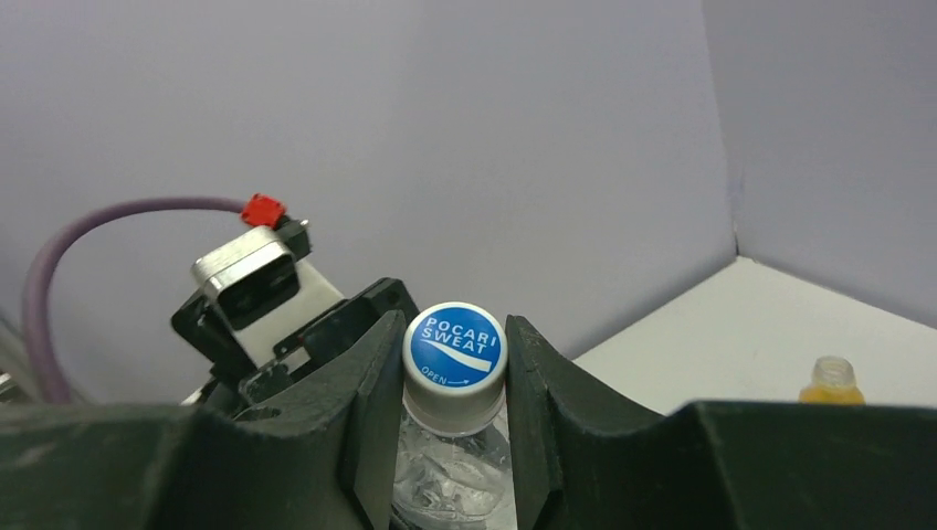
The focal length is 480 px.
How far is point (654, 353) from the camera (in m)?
0.800
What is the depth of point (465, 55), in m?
0.630
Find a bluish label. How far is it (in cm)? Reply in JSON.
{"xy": [456, 339], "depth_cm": 13.0}
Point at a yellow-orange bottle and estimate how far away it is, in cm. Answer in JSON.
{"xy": [831, 389], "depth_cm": 41.6}
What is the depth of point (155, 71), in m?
0.519
